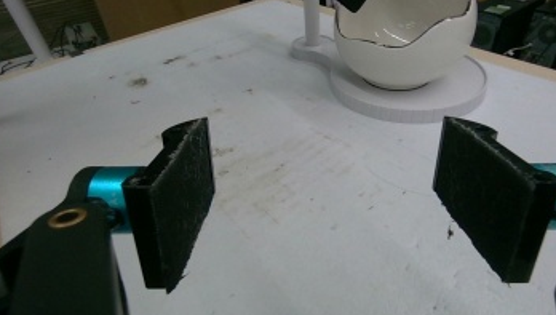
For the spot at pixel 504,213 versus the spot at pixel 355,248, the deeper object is the spot at pixel 355,248.
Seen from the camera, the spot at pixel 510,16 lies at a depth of 130.8 cm.
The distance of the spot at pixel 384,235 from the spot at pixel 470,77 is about 22.7 cm.
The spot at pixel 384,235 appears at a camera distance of 23.0 cm.
